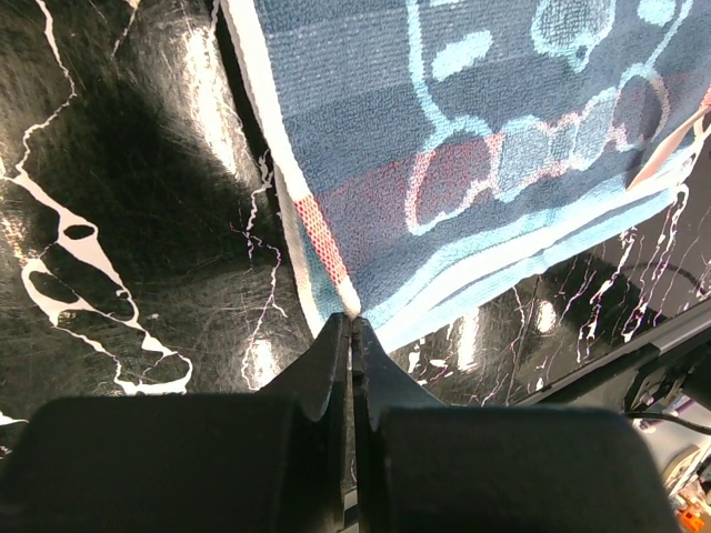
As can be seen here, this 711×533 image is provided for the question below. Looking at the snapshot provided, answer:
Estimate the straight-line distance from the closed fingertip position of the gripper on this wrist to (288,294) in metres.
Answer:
0.035

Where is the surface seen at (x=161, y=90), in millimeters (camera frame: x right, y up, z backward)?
(-54, 50, -119)

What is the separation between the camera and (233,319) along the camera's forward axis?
0.165 meters

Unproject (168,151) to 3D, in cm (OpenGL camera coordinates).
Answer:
(-5.6, 3.5, -12.7)

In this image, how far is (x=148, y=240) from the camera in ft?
0.446

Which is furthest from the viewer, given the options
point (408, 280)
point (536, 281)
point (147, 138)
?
point (536, 281)

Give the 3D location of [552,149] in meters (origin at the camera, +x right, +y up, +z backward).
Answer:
(0.086, 0.053, -0.189)

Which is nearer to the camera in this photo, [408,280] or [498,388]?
[408,280]

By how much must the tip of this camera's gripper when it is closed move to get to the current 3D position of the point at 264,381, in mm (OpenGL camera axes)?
(-38, -29, -39)

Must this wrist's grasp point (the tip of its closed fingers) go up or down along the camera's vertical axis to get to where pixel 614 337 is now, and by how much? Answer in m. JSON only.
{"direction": "down", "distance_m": 0.035}

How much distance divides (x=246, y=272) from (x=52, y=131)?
0.071 meters

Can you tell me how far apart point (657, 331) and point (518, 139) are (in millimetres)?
317

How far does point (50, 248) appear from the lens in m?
0.123

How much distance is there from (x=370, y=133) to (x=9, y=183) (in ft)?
0.342

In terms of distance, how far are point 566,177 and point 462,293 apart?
73 millimetres

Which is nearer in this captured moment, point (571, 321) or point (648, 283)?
point (571, 321)

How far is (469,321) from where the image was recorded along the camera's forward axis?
24.0cm

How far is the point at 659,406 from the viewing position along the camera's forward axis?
1.519 ft

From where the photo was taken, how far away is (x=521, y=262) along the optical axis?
223 millimetres

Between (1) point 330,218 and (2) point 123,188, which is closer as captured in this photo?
(2) point 123,188

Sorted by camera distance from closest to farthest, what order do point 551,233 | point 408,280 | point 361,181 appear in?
1. point 361,181
2. point 408,280
3. point 551,233

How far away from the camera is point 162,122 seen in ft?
0.402

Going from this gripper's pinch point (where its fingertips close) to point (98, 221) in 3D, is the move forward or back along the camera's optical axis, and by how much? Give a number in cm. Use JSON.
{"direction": "back", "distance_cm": 2.3}

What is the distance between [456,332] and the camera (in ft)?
0.784

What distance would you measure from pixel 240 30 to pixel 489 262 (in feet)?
0.479

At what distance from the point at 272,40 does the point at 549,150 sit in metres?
0.128

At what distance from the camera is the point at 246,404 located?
0.033 meters
